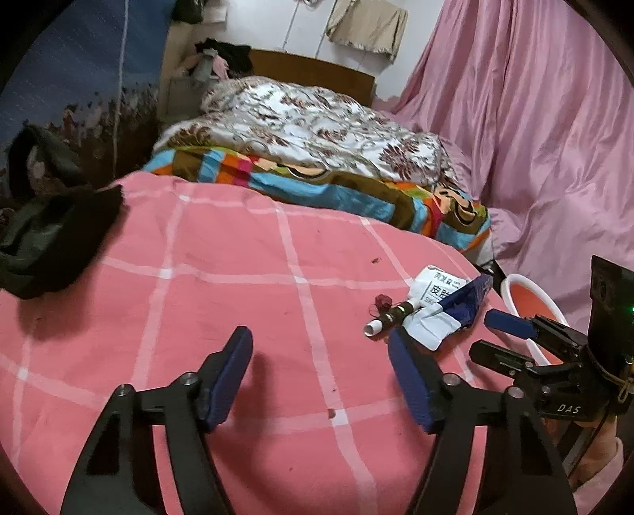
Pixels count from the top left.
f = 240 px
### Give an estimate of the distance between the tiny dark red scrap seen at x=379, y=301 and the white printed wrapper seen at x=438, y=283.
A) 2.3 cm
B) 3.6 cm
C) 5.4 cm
C) 5.4 cm

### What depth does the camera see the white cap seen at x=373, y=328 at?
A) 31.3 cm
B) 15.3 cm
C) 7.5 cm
B) 15.3 cm

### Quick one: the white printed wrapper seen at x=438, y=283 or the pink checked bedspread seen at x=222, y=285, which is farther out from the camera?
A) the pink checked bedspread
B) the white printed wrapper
B) the white printed wrapper

